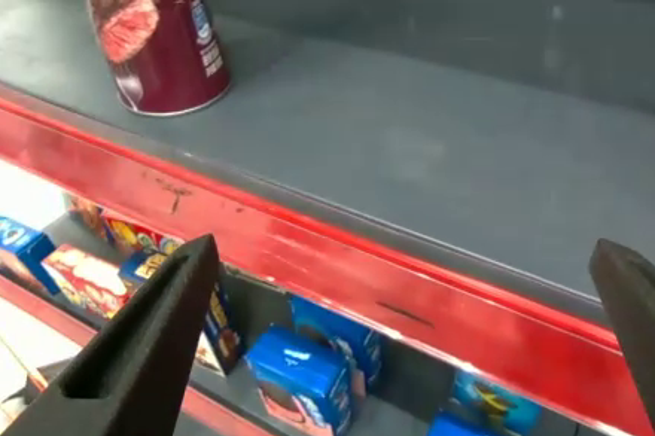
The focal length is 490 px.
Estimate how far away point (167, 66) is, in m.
0.25
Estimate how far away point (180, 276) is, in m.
0.10
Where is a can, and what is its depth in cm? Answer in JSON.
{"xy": [158, 39], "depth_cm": 24.3}
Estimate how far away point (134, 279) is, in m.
0.54
